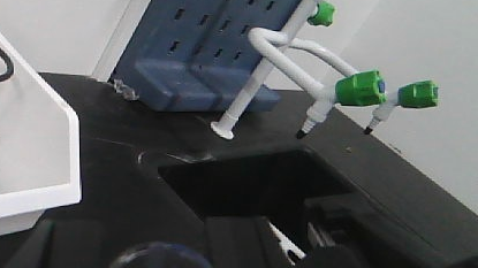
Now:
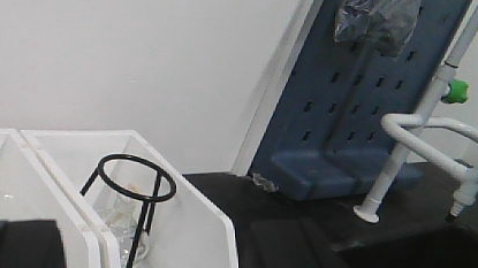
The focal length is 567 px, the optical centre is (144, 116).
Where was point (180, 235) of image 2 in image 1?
[16, 127]
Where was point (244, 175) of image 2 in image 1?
[106, 81]
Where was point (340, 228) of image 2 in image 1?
[195, 141]
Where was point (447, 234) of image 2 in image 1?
[293, 157]
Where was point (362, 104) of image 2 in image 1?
[233, 19]
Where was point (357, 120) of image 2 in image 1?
[226, 36]
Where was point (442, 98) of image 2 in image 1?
[309, 18]
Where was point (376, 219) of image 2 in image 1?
[230, 135]
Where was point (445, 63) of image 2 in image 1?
out of view
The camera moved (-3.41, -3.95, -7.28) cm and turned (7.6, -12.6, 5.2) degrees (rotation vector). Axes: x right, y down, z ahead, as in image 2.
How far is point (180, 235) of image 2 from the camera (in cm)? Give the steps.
Match in image 1: (16, 127)
Lens distortion: small
Without the rotation = (16, 127) rotated by (-7.6, 12.6, -5.2) degrees = (147, 208)
Parallax in x = 147 - 180 = -33 px
Pixels from centre = 147 - 144 = 3 px
Depth = (focal length × move right - pixels from centre × move ahead) / parallax = (567 × (-3.41) - 3 × (-7.28)) / (-33) = (-1933.47 - (-21.84)) / (-33) = -1911.63 / (-33) = 57.9 cm
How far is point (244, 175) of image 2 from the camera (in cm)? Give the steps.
Match in image 1: (106, 81)
Lens distortion: small
Without the rotation = (106, 81) rotated by (-7.6, 12.6, -5.2) degrees = (232, 154)
Parallax in y = 154 - 175 = -21 px
Pixels from centre = 154 - 116 = 38 px
Depth = (focal length × move down - pixels from centre × move ahead) / parallax = (567 × (-3.95) - 38 × (-7.28)) / (-21) = (-2239.65 - (-276.64)) / (-21) = -1963.01 / (-21) = 93.5 cm
